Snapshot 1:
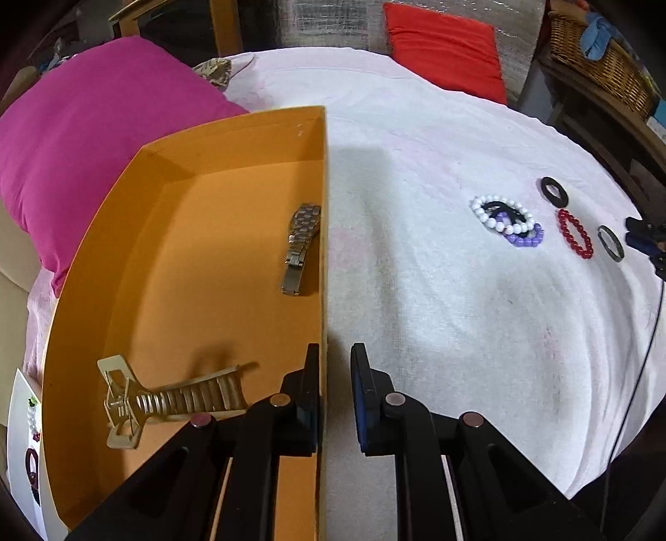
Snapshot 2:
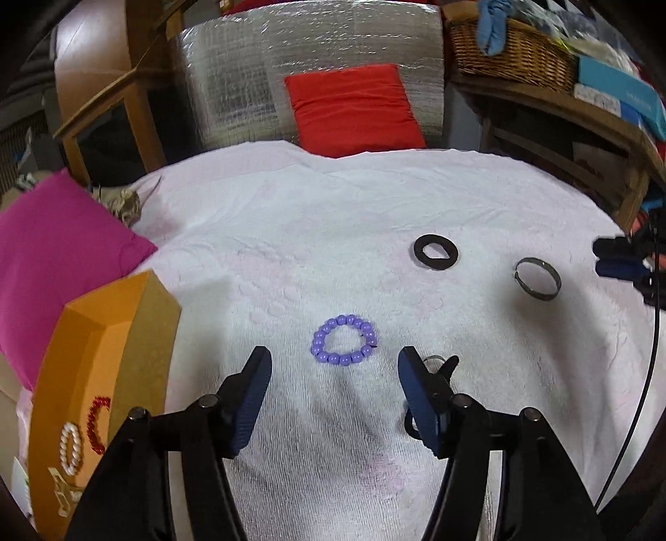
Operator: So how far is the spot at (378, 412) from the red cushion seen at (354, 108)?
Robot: The estimated distance from the red cushion seen at (354, 108) to the spot at (378, 412) is 80.8 centimeters.
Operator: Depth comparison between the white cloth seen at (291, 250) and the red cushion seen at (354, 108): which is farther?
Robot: Of the white cloth seen at (291, 250) and the red cushion seen at (354, 108), the one sitting further away is the red cushion.
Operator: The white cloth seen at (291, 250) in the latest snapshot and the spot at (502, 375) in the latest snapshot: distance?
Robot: In the real scene, the white cloth seen at (291, 250) in the latest snapshot and the spot at (502, 375) in the latest snapshot are separated by 25.5 centimeters, point to point.
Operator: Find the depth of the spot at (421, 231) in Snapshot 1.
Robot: The z-distance from the camera to the spot at (421, 231) in Snapshot 1 is 19.3 centimeters.
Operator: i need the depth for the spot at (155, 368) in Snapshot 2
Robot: The spot at (155, 368) in Snapshot 2 has a depth from the camera of 17.8 centimeters.
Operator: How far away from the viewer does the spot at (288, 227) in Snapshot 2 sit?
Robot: Relative to the camera, the spot at (288, 227) in Snapshot 2 sits at a depth of 34.3 centimeters.
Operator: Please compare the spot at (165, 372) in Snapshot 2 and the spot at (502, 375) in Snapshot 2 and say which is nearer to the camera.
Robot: When the spot at (165, 372) in Snapshot 2 and the spot at (502, 375) in Snapshot 2 are compared by distance to the camera, the closer is the spot at (502, 375) in Snapshot 2.
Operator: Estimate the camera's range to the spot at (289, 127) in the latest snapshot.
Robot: The camera sees the spot at (289, 127) in the latest snapshot at a depth of 82.1 centimeters.
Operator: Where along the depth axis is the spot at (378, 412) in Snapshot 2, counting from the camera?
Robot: Seen from the camera, the spot at (378, 412) in Snapshot 2 lies at a depth of 16.2 centimeters.
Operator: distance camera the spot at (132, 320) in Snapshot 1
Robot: From where the picture was taken, the spot at (132, 320) in Snapshot 1 is about 15.8 centimeters away.
